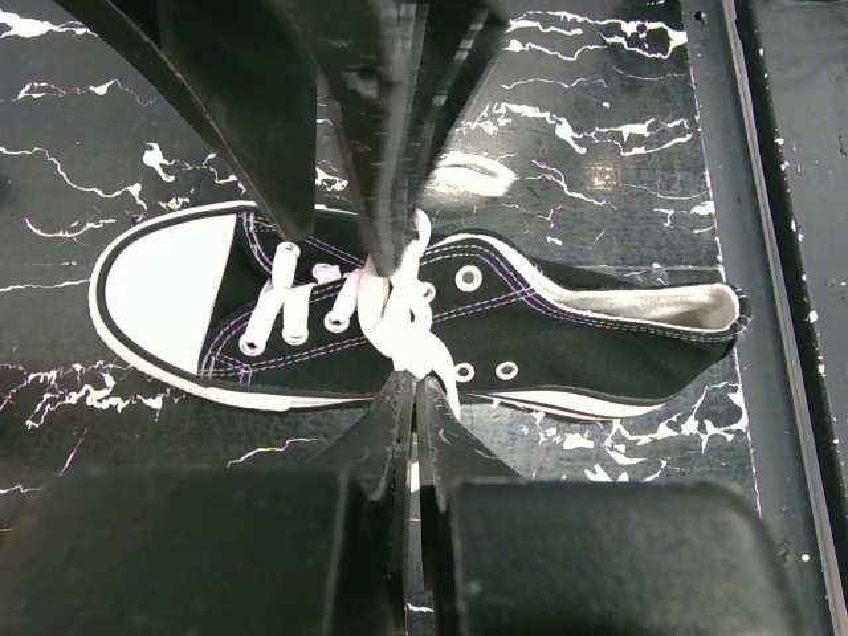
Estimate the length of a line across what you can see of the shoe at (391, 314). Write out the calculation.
Actual size ≈ 24.0 cm
Endpoints: (89, 296), (737, 335)
Size in the image = √((737 - 89)² + (335 - 296)²) = 649 px
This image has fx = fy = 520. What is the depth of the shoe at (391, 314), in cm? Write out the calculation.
Distance = focal length · actual size / size in the image = 520 · 24.0 / 649 = 19.2 cm
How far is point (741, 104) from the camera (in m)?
0.30
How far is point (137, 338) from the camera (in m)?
0.20
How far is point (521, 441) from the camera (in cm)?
24.0
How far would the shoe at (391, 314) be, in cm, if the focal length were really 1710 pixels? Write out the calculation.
Distance = focal length · actual size / size in the image = 1710 · 24.0 / 649 = 63.2 cm
